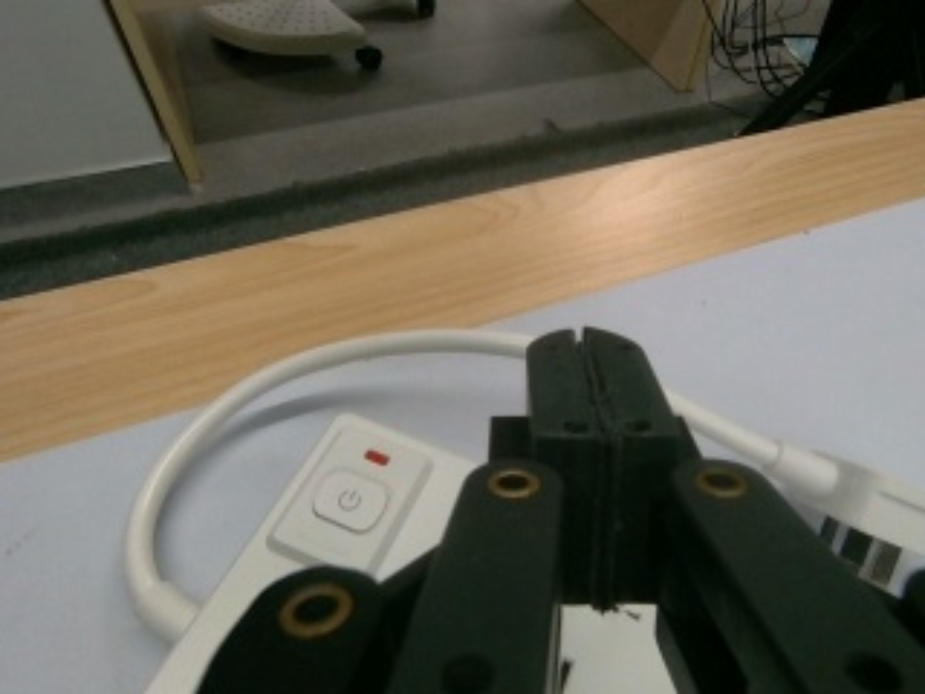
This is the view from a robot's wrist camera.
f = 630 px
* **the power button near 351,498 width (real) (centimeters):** 2
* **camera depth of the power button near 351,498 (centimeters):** 16
